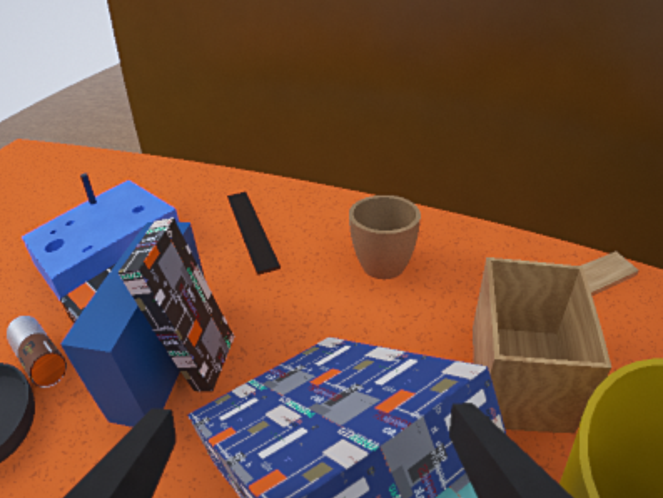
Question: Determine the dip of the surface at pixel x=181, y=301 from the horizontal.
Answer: 78 degrees.

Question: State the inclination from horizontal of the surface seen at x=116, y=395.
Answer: 90 degrees.

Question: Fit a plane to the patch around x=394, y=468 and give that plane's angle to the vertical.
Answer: 34 degrees.

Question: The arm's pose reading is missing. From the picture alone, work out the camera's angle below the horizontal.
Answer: 36 degrees.

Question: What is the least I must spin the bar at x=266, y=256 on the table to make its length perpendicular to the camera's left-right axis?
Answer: 18 degrees.

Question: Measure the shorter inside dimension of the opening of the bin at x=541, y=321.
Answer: 2.0 in.

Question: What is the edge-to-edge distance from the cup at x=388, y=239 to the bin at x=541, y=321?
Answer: 2.3 in.

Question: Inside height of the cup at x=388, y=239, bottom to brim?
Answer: 1.6 in.

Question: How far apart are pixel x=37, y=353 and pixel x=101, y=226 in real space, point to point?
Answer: 5.1 in.

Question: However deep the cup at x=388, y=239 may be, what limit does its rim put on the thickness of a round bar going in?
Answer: 1.6 in.

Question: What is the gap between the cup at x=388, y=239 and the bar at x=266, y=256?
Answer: 2.1 in.

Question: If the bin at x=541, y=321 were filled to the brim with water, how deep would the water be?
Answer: 2.0 in.

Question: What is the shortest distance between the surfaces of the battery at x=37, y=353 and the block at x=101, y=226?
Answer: 1.1 in.

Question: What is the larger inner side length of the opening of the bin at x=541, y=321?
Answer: 2.7 in.

